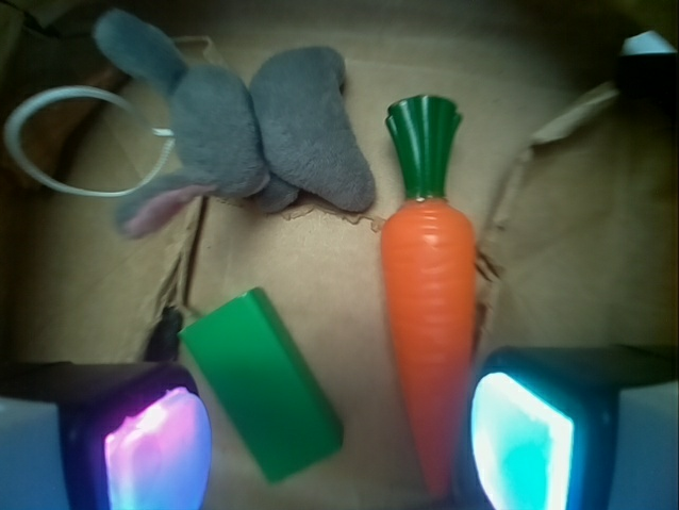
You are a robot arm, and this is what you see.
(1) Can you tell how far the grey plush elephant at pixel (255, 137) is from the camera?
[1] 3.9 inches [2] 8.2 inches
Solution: 1
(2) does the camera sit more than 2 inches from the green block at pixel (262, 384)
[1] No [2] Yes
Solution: 2
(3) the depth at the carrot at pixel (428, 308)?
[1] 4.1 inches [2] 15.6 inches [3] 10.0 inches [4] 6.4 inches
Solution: 1
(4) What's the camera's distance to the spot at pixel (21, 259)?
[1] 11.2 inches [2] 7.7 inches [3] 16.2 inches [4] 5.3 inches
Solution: 4
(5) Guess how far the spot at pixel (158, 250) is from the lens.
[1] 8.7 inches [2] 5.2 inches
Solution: 2
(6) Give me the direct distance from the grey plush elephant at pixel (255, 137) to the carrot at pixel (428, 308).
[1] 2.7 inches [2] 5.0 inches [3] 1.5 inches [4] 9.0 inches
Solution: 1
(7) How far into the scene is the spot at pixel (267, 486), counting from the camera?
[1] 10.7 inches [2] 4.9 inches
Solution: 2
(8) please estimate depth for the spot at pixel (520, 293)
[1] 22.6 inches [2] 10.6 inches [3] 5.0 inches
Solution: 3
